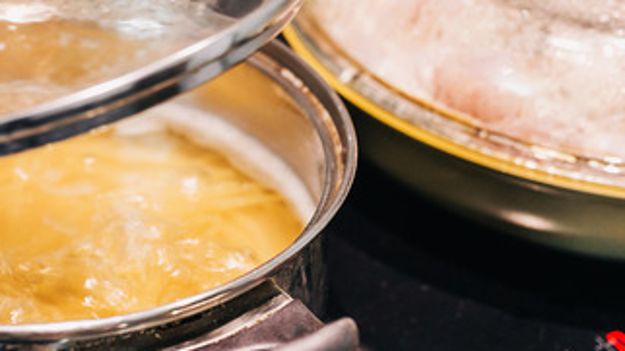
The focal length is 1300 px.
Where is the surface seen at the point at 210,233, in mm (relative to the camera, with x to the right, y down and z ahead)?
(-47, 27, 604)

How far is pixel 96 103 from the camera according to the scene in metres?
0.40

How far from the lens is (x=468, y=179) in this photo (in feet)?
2.09

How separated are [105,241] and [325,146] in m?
0.11

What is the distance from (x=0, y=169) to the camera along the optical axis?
0.63 metres

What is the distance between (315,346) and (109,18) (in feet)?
0.45

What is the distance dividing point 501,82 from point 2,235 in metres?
0.25

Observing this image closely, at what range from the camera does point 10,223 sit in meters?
0.60

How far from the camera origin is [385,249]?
684mm

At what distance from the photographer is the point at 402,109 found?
25.6 inches

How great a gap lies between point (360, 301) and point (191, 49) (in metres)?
0.26

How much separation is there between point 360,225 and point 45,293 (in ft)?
0.67

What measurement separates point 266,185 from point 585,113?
16 cm

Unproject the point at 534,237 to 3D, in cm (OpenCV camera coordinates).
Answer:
(11, 3, 65)

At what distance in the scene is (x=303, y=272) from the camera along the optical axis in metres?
0.49

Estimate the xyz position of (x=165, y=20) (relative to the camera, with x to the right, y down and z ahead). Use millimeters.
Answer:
(-51, -54, 452)

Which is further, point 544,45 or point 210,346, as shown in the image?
point 544,45

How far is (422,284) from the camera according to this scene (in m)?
0.66

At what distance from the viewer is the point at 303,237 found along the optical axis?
478 mm
